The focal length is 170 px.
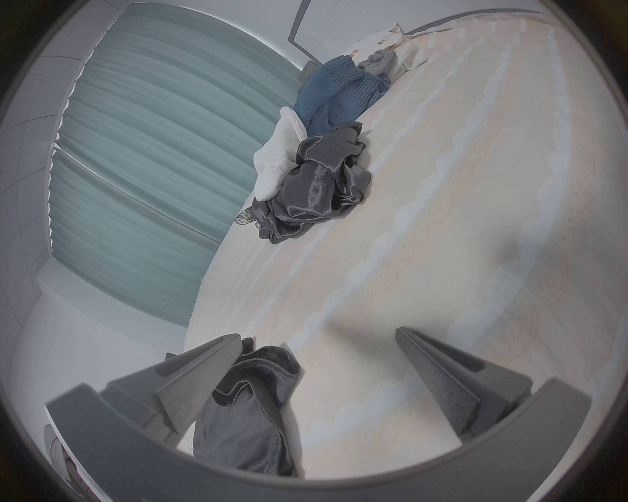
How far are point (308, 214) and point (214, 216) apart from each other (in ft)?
5.142

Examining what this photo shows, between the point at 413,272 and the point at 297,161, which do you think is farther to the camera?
the point at 297,161

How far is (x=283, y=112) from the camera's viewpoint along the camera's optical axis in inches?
9.18

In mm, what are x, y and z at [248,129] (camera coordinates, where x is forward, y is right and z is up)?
(1142, -525, 990)

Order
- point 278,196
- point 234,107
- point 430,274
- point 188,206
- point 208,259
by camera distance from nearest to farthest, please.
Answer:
point 430,274
point 278,196
point 234,107
point 188,206
point 208,259

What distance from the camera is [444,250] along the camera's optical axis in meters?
0.083

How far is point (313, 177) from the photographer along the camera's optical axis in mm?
178

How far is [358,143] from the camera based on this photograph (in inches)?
7.63

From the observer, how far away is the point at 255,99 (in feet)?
3.353

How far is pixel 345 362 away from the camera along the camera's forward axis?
0.100 m

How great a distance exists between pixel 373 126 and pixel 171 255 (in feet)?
6.663

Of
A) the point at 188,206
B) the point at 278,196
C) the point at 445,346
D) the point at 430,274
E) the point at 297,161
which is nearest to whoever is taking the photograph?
the point at 445,346

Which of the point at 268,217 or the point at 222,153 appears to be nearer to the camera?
the point at 268,217

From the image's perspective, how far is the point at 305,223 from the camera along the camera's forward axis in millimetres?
205

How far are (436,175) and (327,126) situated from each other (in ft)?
0.805

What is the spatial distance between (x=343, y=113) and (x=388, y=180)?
0.221 metres

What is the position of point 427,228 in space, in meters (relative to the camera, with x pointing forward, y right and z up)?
(0.097, 0.074, 0.014)

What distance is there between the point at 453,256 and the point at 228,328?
0.370m

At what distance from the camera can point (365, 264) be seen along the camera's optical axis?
0.125 meters

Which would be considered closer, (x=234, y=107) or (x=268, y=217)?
(x=268, y=217)

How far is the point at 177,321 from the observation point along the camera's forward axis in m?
1.943

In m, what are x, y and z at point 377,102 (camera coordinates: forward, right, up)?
(0.236, 0.118, 0.272)

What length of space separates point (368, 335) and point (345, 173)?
14.1 centimetres
